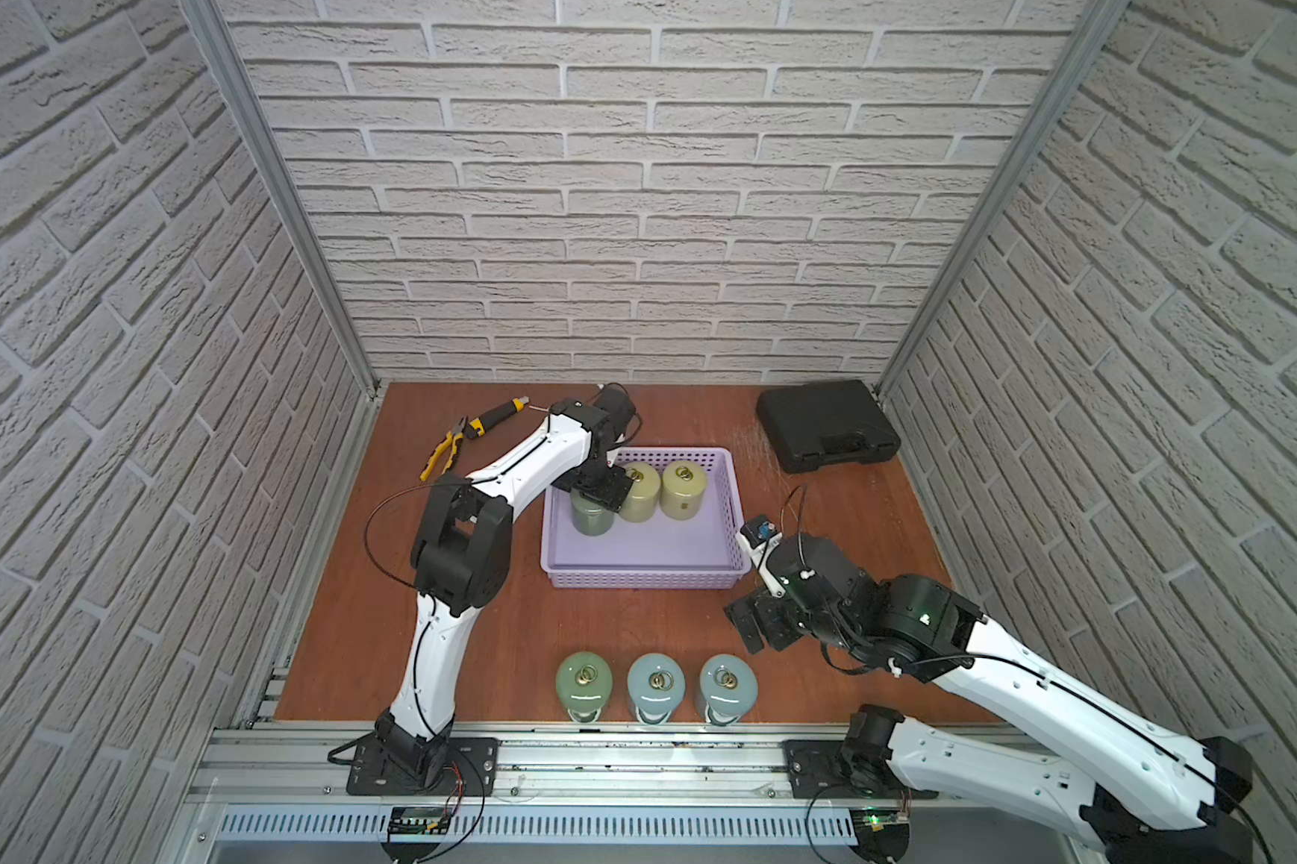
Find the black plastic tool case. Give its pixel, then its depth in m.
(830, 423), 1.088 m
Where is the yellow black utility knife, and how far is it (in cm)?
(477, 427), 112.9 cm
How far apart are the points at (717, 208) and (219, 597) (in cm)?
100.2
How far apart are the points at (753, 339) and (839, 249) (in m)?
0.246
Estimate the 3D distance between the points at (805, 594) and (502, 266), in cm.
80.3
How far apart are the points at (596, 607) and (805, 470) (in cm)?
50.1
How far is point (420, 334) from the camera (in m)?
1.166
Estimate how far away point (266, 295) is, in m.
0.886
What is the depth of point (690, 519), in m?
1.010
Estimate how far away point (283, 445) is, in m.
0.937
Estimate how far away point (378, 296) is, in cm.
109.0
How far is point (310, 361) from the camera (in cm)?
102.3
